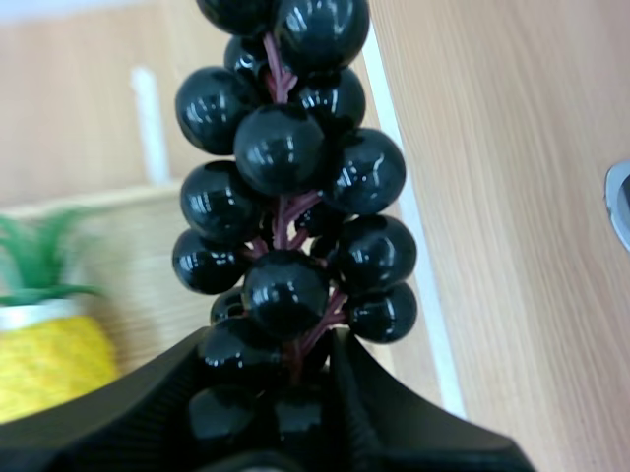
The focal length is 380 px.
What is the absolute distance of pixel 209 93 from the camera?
0.307 feet

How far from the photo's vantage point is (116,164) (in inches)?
10.64

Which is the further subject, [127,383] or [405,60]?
[405,60]

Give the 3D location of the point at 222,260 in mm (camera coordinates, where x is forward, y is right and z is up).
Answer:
(104, -26, -6)

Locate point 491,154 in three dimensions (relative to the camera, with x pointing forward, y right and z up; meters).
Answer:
(0.273, 0.125, 0.061)

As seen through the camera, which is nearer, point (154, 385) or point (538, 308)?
point (154, 385)

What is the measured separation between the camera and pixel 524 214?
268 millimetres

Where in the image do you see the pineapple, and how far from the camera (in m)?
(44, 355), 0.193 m

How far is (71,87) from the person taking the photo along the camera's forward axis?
27.7 cm

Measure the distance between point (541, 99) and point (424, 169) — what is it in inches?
4.09

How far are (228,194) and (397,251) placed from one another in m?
0.045

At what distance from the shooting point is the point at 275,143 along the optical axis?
86mm

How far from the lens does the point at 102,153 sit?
10.68 inches

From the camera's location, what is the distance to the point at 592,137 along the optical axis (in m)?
0.275

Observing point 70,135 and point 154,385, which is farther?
point 70,135

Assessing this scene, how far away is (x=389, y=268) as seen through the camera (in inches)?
3.89

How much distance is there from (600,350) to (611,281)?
4.8 cm

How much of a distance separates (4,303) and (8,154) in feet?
0.418
